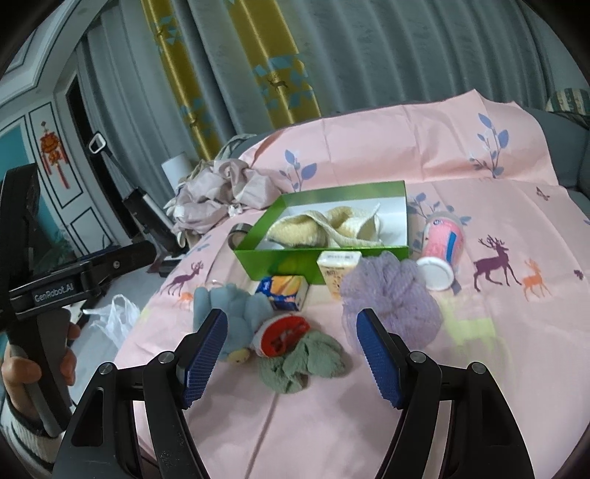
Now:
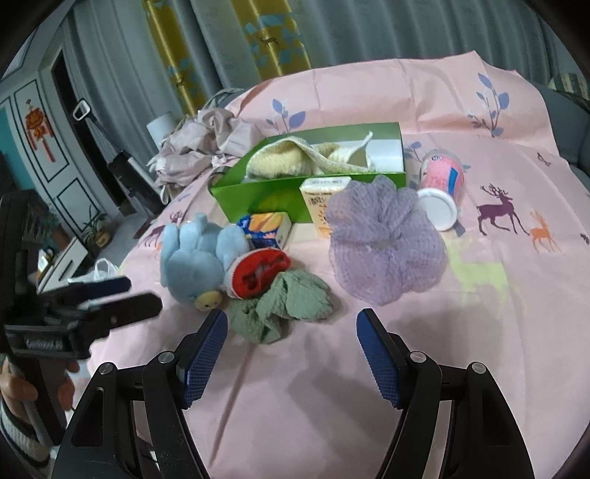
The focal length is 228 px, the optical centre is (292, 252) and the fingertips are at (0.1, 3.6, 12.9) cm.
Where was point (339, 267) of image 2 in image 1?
[350, 331]
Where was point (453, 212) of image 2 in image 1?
[450, 276]
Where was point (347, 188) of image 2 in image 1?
[358, 266]
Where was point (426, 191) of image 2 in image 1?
[426, 259]
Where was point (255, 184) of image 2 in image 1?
[275, 251]
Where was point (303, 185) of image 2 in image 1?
[320, 259]
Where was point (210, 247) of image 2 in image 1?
[239, 312]
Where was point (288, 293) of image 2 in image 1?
[309, 356]
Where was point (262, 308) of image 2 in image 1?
[288, 367]
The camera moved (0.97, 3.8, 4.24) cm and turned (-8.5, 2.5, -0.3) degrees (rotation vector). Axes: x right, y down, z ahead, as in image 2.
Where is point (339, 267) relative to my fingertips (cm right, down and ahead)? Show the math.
Same point in image 1: (350, 331)
Lens distortion: too large to triangulate
Depth by eye ≈ 20.7 cm
Right of the camera = (x - centre x) × depth / focal length = (339 - 292) × 20.7 / 228 = 4.3 cm
Down from the camera = (y - centre y) × depth / focal length = (267 - 252) × 20.7 / 228 = 1.4 cm
Offset = (right, down, depth) - fingertips = (4.3, 1.4, 20.7) - (0.1, 3.6, 12.9) = (4.2, -2.2, 7.8) cm
Between the fingers? no
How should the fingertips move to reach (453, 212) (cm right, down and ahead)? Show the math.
Same point in image 1: (450, 276)
Lens distortion: too large to triangulate
Depth by eye ≈ 19.5 cm
Right of the camera ≈ 17.0 cm
Down from the camera ≈ -4.2 cm
Offset = (right, down, depth) - fingertips = (17.0, -4.2, 19.5) - (0.1, 3.6, 12.9) = (16.9, -7.8, 6.6) cm
Between the fingers? no
